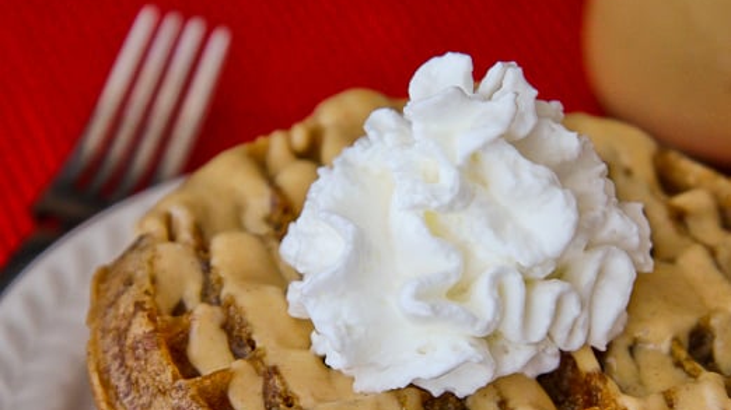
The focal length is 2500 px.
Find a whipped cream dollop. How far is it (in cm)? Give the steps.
Location: (464, 239)
Edge pixels: (290, 304), (612, 184)
Size in the image = sqrt((612 - 290)^2 + (304 - 184)^2) = 344 px
Actual size ≈ 6.7 cm
Distance from the camera = focal length * actual size / size in the image = 2500 * 6.7 / 344 = 48.7 cm
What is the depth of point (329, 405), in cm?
47.4
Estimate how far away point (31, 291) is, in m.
0.556
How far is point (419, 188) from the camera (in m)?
0.481
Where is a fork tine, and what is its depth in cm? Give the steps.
Location: (163, 104)
Edge pixels: (125, 195), (199, 17)
Size in the image = sqrt((199 - 125)^2 + (195 - 17)^2) = 193 px
Actual size ≈ 5.0 cm
Distance from the camera = focal length * actual size / size in the image = 2500 * 5.0 / 193 = 64.8 cm
